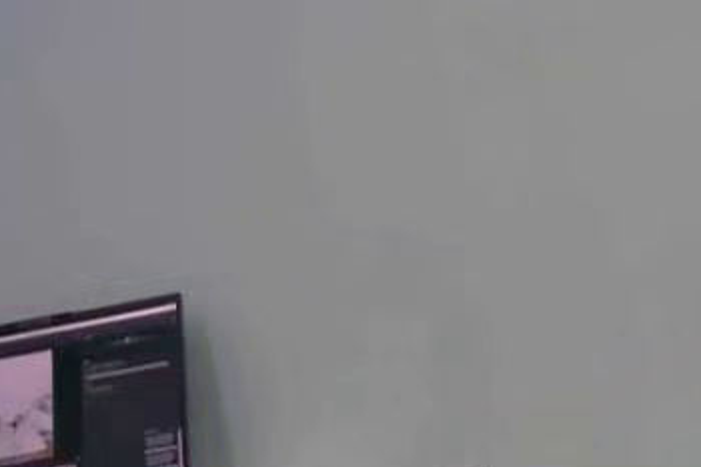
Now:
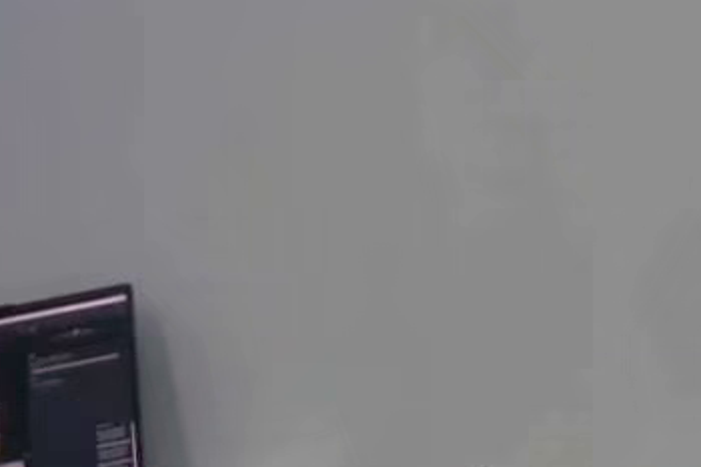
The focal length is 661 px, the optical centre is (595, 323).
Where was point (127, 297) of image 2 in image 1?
[176, 306]
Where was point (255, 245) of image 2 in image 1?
[299, 257]
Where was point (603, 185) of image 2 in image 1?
[641, 199]
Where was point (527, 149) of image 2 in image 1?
[566, 163]
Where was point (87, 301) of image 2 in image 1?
[138, 310]
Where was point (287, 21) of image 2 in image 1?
[334, 39]
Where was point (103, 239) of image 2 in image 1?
[154, 250]
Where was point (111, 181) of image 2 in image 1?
[163, 194]
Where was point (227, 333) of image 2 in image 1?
[271, 343]
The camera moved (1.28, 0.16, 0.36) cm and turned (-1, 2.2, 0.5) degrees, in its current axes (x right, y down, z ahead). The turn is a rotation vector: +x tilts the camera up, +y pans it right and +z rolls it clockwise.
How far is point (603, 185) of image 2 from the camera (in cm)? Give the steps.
Same point in image 1: (641, 199)
Lens distortion: small
Without the rotation = (641, 199) rotated by (1, -2.2, -0.5) degrees = (615, 187)
Parallax in x = 615 − 603 = 12 px
Pixels from centre = 615 − 595 = 20 px
Depth = (focal length × move right − pixels from centre × move ahead) / parallax = (661 × 1.28 − 20 × 0.36) / 12 = (846.08 − 7.2) / 12 = 838.88 / 12 = 69.9 cm
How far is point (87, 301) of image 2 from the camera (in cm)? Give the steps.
Same point in image 1: (138, 310)
Lens distortion: too large to triangulate
Depth ≈ 70.2 cm
